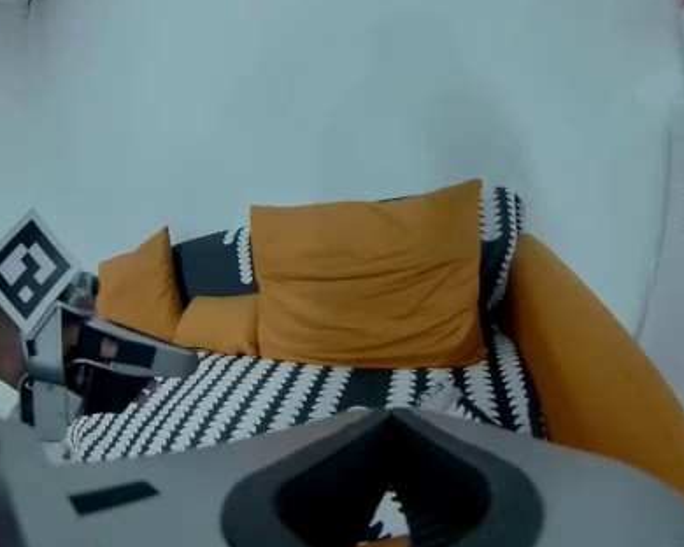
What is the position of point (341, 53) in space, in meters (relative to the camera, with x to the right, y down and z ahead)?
(-0.022, -0.530, 0.542)

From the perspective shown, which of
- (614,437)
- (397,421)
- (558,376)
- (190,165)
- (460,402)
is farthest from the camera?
(190,165)

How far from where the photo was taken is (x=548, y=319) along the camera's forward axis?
270 millimetres

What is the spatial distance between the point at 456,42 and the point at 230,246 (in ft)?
2.734

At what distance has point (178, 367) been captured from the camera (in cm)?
20.9

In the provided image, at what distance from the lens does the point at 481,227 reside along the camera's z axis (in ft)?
1.697

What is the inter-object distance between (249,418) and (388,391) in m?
0.254

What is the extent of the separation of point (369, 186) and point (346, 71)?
0.963ft

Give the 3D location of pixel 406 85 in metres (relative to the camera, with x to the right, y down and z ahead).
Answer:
(0.132, -0.438, 0.526)

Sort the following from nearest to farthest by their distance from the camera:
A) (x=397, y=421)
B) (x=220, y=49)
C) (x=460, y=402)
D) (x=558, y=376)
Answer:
(x=397, y=421)
(x=558, y=376)
(x=460, y=402)
(x=220, y=49)

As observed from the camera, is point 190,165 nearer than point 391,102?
No

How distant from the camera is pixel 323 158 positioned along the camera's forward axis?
2.203ft

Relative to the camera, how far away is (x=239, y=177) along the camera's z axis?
2.576 ft

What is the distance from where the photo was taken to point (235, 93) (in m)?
0.675

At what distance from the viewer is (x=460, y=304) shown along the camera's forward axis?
44.6 centimetres

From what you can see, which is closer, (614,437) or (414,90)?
(614,437)

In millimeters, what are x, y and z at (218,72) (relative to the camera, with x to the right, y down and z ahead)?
(-385, -581, 663)

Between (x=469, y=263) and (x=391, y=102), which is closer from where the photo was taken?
(x=469, y=263)

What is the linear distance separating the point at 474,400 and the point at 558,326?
17.9 centimetres

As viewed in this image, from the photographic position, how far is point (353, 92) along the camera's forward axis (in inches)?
22.60

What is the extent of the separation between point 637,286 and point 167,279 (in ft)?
4.949

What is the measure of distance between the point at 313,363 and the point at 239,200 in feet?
1.838

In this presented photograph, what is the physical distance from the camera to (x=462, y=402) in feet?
1.110
